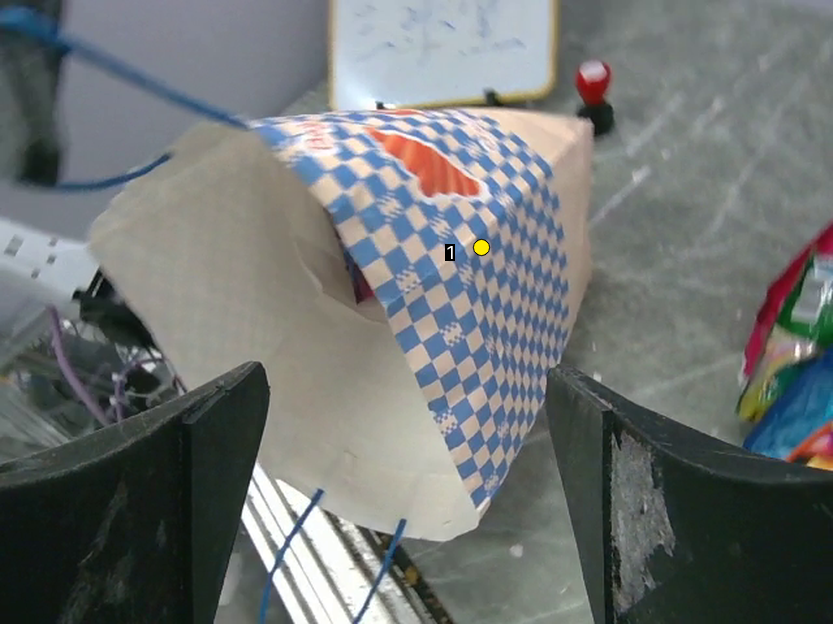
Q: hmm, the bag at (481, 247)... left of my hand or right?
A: right
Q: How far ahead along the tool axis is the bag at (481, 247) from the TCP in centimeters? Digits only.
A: 12.3
